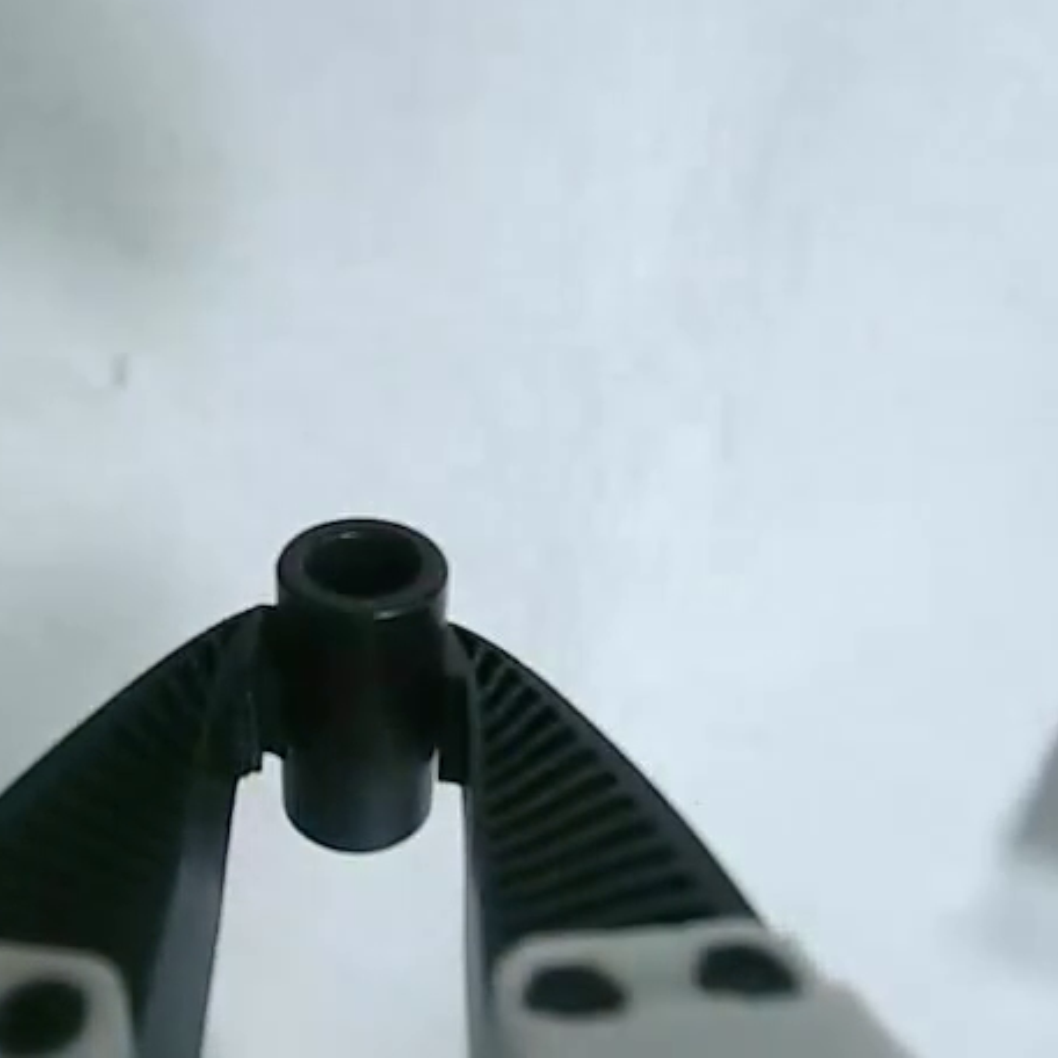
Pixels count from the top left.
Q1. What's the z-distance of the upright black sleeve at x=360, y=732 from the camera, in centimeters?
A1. Estimated at 12.9 cm.

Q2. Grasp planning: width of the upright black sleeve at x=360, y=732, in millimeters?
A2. Best guess: 22 mm.

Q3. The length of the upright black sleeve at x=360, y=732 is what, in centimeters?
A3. It comes to about 4.4 cm.

